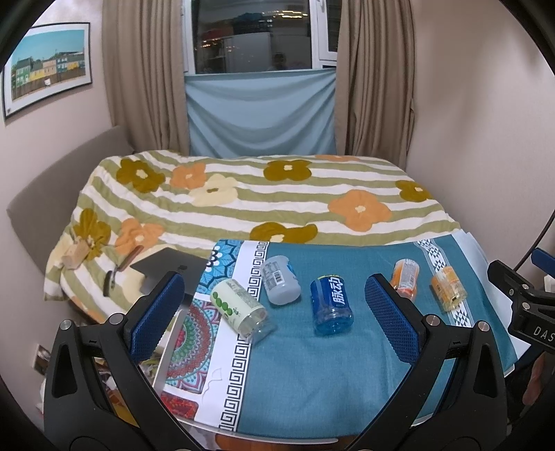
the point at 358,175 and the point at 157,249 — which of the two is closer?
the point at 157,249

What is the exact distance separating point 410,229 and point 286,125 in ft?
3.714

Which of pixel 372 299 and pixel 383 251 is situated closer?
pixel 372 299

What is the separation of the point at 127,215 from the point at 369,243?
106.9 cm

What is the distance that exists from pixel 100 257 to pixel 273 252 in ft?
2.585

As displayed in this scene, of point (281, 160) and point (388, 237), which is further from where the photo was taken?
point (281, 160)

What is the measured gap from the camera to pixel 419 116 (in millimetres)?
1104

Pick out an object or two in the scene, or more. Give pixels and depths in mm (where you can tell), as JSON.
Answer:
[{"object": "dark laptop", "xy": [170, 269]}, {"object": "flowered bed", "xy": [260, 201], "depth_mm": 966}, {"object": "teal cloth", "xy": [312, 374], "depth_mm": 259}]

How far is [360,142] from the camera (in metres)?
1.420

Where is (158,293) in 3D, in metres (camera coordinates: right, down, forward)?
(-0.054, 0.037, 0.082)

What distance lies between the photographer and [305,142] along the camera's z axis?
157.0 centimetres

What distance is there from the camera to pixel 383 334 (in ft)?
0.984

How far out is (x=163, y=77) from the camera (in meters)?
1.075

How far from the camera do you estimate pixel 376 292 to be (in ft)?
0.320

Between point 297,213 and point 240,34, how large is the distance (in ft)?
4.384

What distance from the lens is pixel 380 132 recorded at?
1362 millimetres

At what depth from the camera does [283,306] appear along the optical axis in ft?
1.209

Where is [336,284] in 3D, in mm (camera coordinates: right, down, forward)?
(100, 119, 334)
